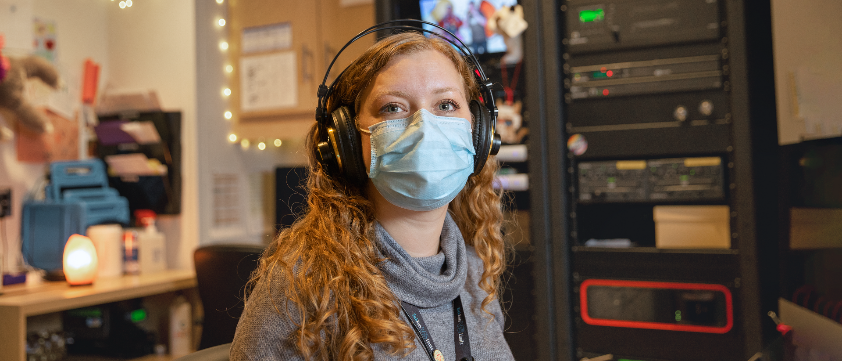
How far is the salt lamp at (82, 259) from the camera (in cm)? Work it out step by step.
Edges: (78, 234), (78, 285)
Physical size ≈ 18.6 cm
Size in pixels = 285 - 234 = 51 px
Focal length ≈ 540 px
Depth = focal length × physical size / size in pixels = 540 × 18.6 / 51 = 196.9 cm
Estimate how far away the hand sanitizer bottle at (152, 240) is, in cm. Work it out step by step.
Edges: (148, 209), (154, 271)
Physical size ≈ 27.5 cm
Size in pixels = √((154 - 148)² + (271 - 209)²) = 62 px
Depth = focal length × physical size / size in pixels = 540 × 27.5 / 62 = 239.5 cm
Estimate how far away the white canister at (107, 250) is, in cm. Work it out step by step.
Edges: (104, 224), (104, 277)
Physical size ≈ 21.7 cm
Size in pixels = 277 - 224 = 53 px
Depth = focal length × physical size / size in pixels = 540 × 21.7 / 53 = 221.1 cm
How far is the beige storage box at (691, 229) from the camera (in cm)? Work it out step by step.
Edges: (654, 226), (729, 226)
Physical size ≈ 25.6 cm
Size in pixels = 729 - 654 = 75 px
Depth = focal length × physical size / size in pixels = 540 × 25.6 / 75 = 184.3 cm
